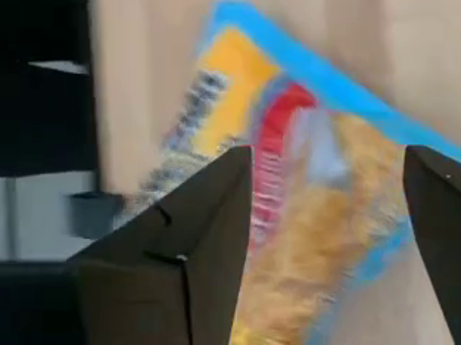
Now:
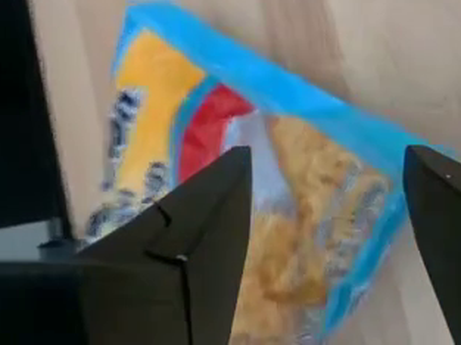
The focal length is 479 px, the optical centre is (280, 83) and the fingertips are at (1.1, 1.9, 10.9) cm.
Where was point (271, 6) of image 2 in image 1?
[337, 23]
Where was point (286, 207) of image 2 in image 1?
[342, 184]
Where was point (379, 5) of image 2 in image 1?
[431, 36]
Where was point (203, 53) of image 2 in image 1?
[278, 53]
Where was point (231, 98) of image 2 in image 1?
[302, 92]
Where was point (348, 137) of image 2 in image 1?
[403, 137]
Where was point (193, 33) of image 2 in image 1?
[274, 37]
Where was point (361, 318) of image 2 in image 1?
[395, 277]
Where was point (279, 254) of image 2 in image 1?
[331, 220]
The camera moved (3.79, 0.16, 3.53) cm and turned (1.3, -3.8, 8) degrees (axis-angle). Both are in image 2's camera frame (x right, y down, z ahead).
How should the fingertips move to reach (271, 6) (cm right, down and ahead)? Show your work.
Match in image 1: (337, 23)
Lens distortion: small
Corrected for the turn = (337, 23) rotated by (-1.3, 3.8, -8) degrees = (361, 24)
Disparity in x = 361 - 271 = 90 px
Pixels from centre = 361 - 280 = 81 px
Depth = (focal length × move right - pixels from centre × move ahead) / disparity = (479 × 3.79 - 81 × 3.53) / 90 = (1815.41 - 285.93) / 90 = 1529.48 / 90 = 17.0 cm
Right of the camera = (x - centre x) × depth / focal length = (271 - 280) × 17.0 / 479 = -0.3 cm
Down from the camera = (y - centre y) × depth / focal length = (6 - 83) × 17.0 / 479 = -2.7 cm
Offset = (right, down, depth) - fingertips = (-0.3, -2.7, 17.0) - (1.1, 1.9, 10.9) = (-1.4, -4.6, 6.1) cm
Is that point where the fingertips would close? no
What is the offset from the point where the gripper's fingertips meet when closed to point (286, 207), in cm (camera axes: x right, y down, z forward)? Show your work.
Match in image 1: (342, 184)
Lens distortion: small
Corrected for the turn = (342, 184) rotated by (-1.3, 3.8, -8) degrees = (389, 185)
Disparity in x = 389 - 286 = 103 px
Pixels from centre = 389 - 280 = 109 px
Depth = (focal length × move right - pixels from centre × move ahead) / disparity = (479 × 3.79 - 109 × 3.53) / 103 = (1815.41 - 384.77) / 103 = 1430.64 / 103 = 13.9 cm
Right of the camera = (x - centre x) × depth / focal length = (286 - 280) × 13.9 / 479 = 0.2 cm
Down from the camera = (y - centre y) × depth / focal length = (207 - 83) × 13.9 / 479 = 3.6 cm
Offset = (right, down, depth) - fingertips = (0.2, 3.6, 13.9) - (1.1, 1.9, 10.9) = (-0.9, 1.7, 3.0) cm
Is that point where the fingertips would close? no
